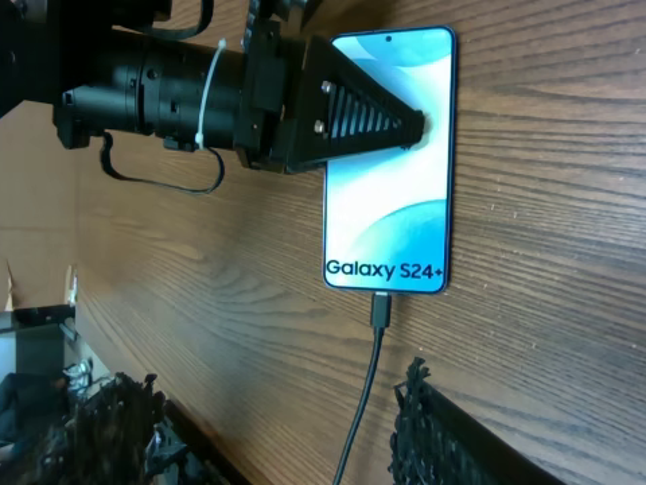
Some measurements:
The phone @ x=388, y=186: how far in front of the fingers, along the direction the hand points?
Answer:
19.5 centimeters
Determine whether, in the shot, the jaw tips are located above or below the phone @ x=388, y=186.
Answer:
below
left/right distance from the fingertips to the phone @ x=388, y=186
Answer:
right 6.8 centimeters
